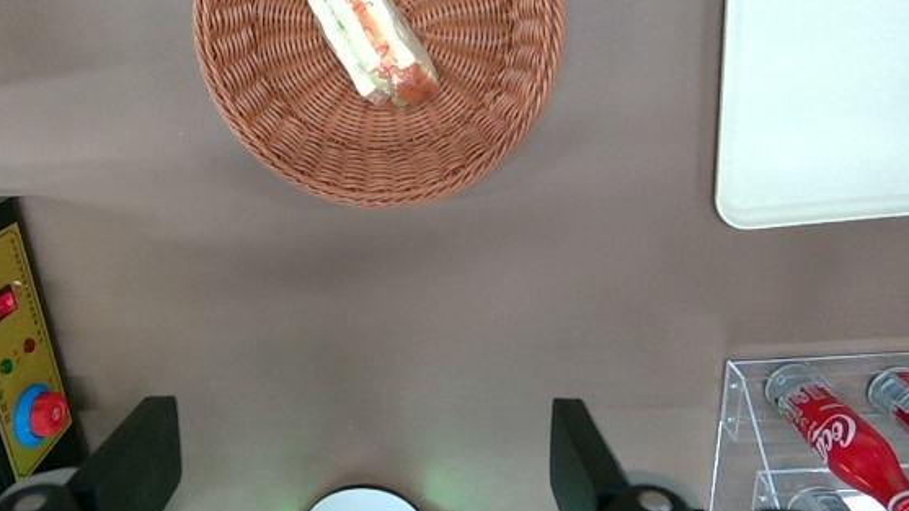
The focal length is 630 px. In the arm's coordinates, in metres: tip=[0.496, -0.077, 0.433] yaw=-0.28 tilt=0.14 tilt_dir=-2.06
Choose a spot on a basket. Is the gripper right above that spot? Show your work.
Basket: at (266, 82)
Going straight down, the gripper lands at: (413, 123)
Gap right in the picture: about -0.128 m
Gap up in the picture: about 0.037 m
Picture right, in the arm's axes = (cos(yaw), sin(yaw)) = (cos(-0.28), sin(-0.28)) = (0.961, -0.276)
Picture up, in the arm's axes = (-sin(yaw), cos(yaw)) = (0.276, 0.961)
Move = gap right * picture right + gap up * picture up = -0.128 * (0.961, -0.276) + 0.037 * (0.276, 0.961) = (-0.113, 0.071) m
Target = tip + move = (0.496, -0.077) + (-0.113, 0.071) = (0.383, -0.006) m
Distance to move = sqrt((-0.113)^2 + 0.071^2) = 0.133 m
Lined up (within 0.02 m)? 0.133 >= 0.02, so no
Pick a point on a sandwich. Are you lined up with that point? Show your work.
Sandwich: at (364, 20)
Going straight down, the gripper lands at: (413, 123)
Gap right in the picture: about -0.031 m
Gap up in the picture: about 0.091 m
Picture right, in the arm's axes = (cos(yaw), sin(yaw)) = (cos(-0.28), sin(-0.28)) = (0.961, -0.276)
Picture up, in the arm's axes = (-sin(yaw), cos(yaw)) = (0.276, 0.961)
Move = gap right * picture right + gap up * picture up = -0.031 * (0.961, -0.276) + 0.091 * (0.276, 0.961) = (-0.005, 0.096) m
Target = tip + move = (0.496, -0.077) + (-0.005, 0.096) = (0.491, 0.019) m
Distance to move = sqrt((-0.005)^2 + 0.096^2) = 0.096 m
Lined up (within 0.02 m)? 0.096 >= 0.02, so no
